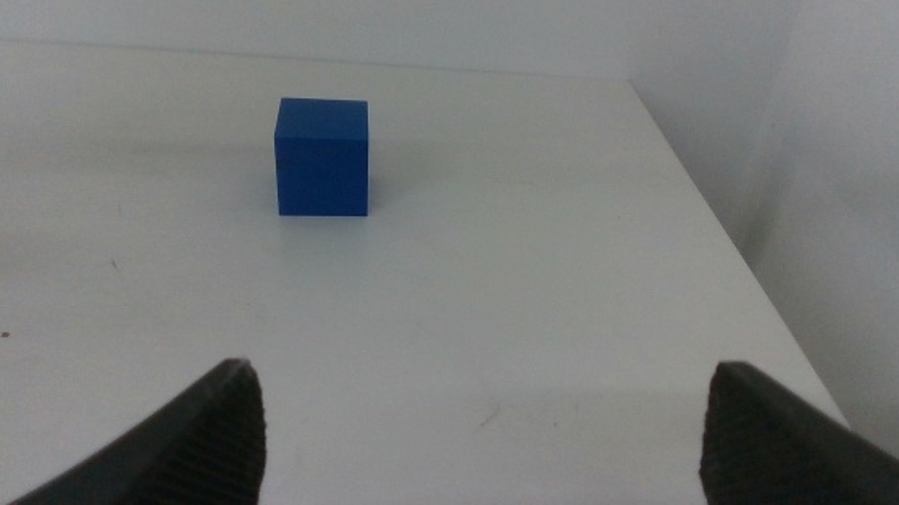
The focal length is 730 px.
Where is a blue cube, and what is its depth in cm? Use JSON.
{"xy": [323, 125], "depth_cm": 42.1}
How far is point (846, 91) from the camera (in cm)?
56.7
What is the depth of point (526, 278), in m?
0.396
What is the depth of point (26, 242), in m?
0.384
